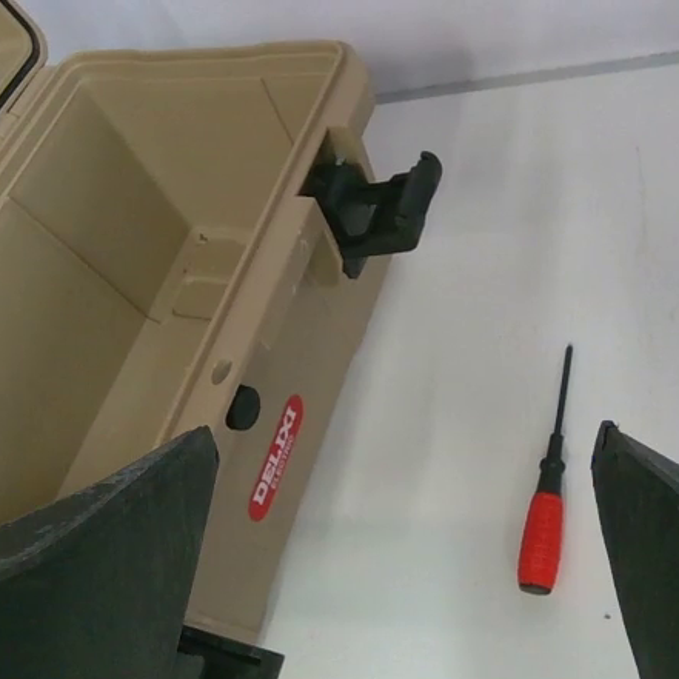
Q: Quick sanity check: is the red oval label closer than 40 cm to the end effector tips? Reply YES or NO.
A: YES
